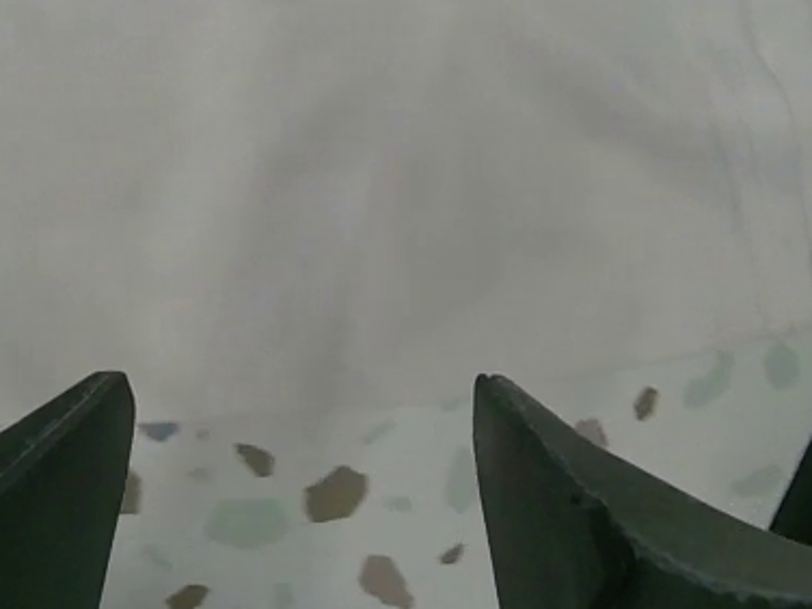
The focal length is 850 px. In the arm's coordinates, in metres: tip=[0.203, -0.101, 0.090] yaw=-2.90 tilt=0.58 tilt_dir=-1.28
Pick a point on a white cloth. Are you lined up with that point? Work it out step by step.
White cloth: at (379, 100)
Where the gripper would land: (321, 263)
Offset right in the picture ≈ 0.014 m
Offset up in the picture ≈ 0.044 m
Picture right, in the arm's axes = (cos(yaw), sin(yaw)) = (cos(-2.90), sin(-2.90)) = (-0.971, -0.239)
Picture up, in the arm's axes = (-sin(yaw), cos(yaw)) = (0.239, -0.971)
Move = offset right × picture right + offset up × picture up = 0.014 × (-0.971, -0.239) + 0.044 × (0.239, -0.971) = (-0.003, -0.046) m
Target = tip + move = (0.203, -0.101) + (-0.003, -0.046) = (0.200, -0.147) m
Length of the move = √((-0.003)² + (-0.046)²) = 0.046 m
Lined up (within 0.02 m)? 0.046 ≥ 0.02, so no
